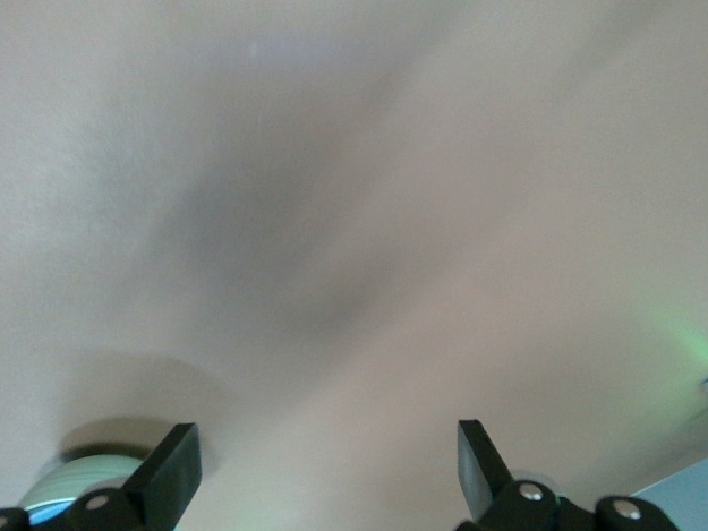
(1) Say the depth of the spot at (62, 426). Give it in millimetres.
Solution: 364mm.
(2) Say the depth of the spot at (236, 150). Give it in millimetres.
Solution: 238mm.
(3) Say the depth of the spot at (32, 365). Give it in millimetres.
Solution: 319mm.
